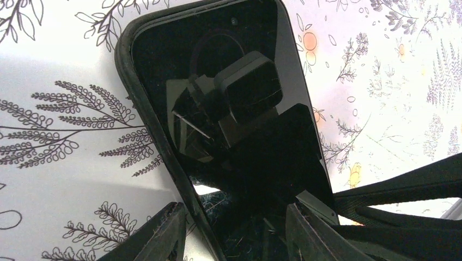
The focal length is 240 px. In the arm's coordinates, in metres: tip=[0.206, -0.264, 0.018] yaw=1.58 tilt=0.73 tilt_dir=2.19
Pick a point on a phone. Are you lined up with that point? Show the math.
Phone: pixel (207, 60)
Going straight down, the gripper lands at: (235, 214)
Offset right in the picture ≈ -0.011 m
Offset up in the picture ≈ 0.061 m
Picture right, in the arm's axes = (cos(yaw), sin(yaw)) = (cos(1.58), sin(1.58)) = (-0.009, 1.000)
Picture up, in the arm's axes = (-sin(yaw), cos(yaw)) = (-1.000, -0.009)
Move = offset right × picture right + offset up × picture up = -0.011 × (-0.009, 1.000) + 0.061 × (-1.000, -0.009) = (-0.061, -0.012) m
New position = tip + move = (0.206, -0.264) + (-0.061, -0.012) = (0.145, -0.276) m
Distance to move = √((-0.061)² + (-0.012)²) = 0.062 m
Lined up (within 0.02 m)? 0.062 ≥ 0.02, so no
